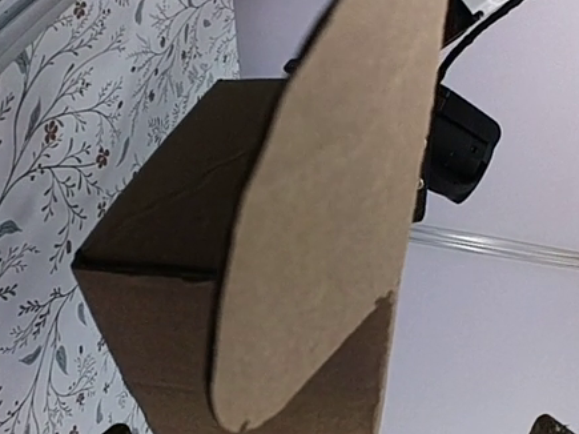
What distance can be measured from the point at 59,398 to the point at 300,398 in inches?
13.40

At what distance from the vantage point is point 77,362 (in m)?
0.366

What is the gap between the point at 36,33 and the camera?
252mm

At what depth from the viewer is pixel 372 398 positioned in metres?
0.088

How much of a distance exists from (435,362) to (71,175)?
2.479ft

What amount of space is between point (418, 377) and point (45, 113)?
0.781 meters

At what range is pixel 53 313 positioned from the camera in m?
0.327

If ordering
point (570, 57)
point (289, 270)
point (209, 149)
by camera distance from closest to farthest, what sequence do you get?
point (289, 270) < point (209, 149) < point (570, 57)

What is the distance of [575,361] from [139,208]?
3.342 ft

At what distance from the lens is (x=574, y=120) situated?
0.671m

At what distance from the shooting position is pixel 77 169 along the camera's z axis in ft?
1.104

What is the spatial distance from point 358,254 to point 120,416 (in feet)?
1.654

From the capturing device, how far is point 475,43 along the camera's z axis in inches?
24.10

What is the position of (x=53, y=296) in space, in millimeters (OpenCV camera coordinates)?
(-188, 62, 325)

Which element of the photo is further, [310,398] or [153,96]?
[153,96]

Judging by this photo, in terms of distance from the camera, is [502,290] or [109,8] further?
[502,290]

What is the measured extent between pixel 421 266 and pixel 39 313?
819 mm

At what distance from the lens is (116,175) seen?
399 millimetres

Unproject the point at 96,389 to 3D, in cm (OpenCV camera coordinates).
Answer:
(-19.4, 17.0, 40.4)

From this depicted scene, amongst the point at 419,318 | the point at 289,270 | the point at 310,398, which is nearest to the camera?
the point at 289,270

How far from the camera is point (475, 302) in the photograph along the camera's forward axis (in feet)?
2.988

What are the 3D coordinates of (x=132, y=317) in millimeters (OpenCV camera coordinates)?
(-31, 19, 83)

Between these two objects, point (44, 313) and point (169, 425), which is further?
point (44, 313)
